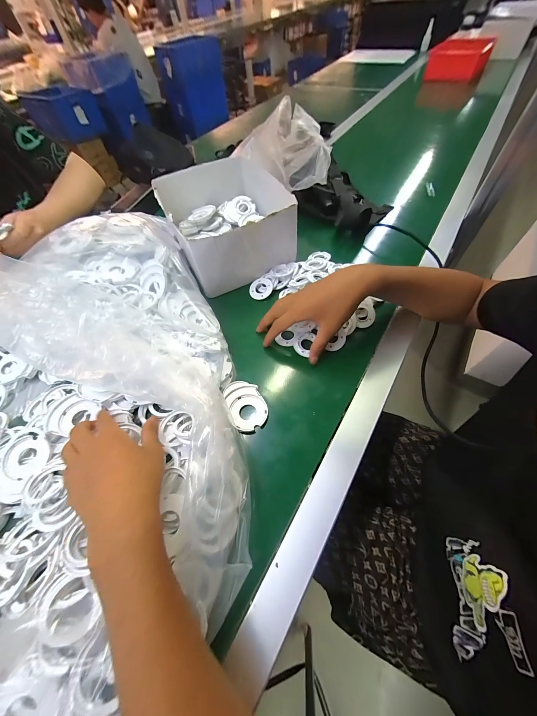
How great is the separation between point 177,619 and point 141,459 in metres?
0.13

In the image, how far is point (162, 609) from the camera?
200mm

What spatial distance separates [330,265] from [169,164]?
0.58 metres

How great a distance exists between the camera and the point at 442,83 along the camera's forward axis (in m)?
1.02

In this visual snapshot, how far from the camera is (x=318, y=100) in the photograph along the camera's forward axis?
122.3cm

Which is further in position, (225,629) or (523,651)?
(225,629)

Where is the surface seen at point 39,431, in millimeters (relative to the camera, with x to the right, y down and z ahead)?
(-299, 96, 322)

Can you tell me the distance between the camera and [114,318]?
354 mm

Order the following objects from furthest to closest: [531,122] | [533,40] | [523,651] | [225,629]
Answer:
1. [533,40]
2. [531,122]
3. [225,629]
4. [523,651]

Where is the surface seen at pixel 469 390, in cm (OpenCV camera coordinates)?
(100.8, 16.4, 123.8)

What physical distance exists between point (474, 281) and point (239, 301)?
0.36 metres

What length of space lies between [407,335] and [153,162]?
2.610 feet

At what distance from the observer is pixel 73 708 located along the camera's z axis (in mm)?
188

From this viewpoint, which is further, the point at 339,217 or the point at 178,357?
the point at 339,217

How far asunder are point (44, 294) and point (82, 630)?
38.7cm

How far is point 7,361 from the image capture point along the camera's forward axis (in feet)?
1.26

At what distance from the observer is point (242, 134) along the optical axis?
95.4 centimetres

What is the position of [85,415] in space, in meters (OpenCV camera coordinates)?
(-0.251, 0.080, 0.340)

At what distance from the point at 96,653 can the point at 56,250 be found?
0.51 m

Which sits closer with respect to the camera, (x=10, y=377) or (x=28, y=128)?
(x=10, y=377)

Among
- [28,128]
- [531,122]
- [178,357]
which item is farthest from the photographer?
[28,128]

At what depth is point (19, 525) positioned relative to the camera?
263 millimetres

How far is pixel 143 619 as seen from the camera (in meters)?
0.19
